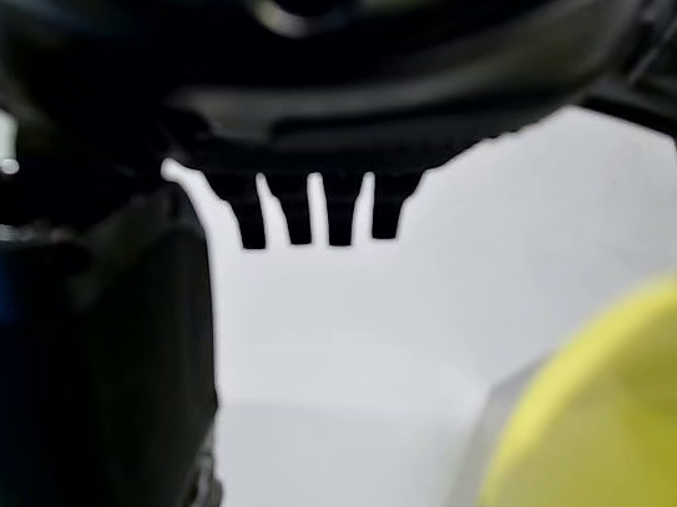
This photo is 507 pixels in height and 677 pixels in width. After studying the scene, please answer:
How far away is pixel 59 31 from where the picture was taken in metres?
0.04

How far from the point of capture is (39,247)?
44mm

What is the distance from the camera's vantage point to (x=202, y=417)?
0.248ft

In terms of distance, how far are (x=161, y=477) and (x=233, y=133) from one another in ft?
0.20

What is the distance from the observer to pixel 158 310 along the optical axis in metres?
0.06

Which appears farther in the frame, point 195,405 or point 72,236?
point 195,405

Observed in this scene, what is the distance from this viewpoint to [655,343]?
0.19 metres

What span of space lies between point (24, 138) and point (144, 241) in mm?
24

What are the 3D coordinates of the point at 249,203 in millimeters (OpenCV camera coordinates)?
(-30, -17, 126)

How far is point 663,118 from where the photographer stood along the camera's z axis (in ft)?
0.63

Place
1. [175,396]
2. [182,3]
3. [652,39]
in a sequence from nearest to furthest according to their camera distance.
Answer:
[182,3], [175,396], [652,39]

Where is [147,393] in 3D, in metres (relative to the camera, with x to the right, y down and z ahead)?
(-0.031, 0.023, 0.060)

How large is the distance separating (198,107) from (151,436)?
5.4 centimetres

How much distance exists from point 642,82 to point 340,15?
177 millimetres

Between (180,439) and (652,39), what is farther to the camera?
(652,39)

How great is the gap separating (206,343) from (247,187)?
5.5cm

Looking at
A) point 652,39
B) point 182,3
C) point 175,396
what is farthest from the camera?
point 652,39

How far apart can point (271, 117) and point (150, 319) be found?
3.7 centimetres

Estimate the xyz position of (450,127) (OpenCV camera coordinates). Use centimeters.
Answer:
(1.9, -2.2, 6.5)

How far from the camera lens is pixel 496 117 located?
0.06 m

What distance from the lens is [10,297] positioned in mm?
44

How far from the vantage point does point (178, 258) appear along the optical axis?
0.213ft

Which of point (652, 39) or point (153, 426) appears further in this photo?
point (652, 39)
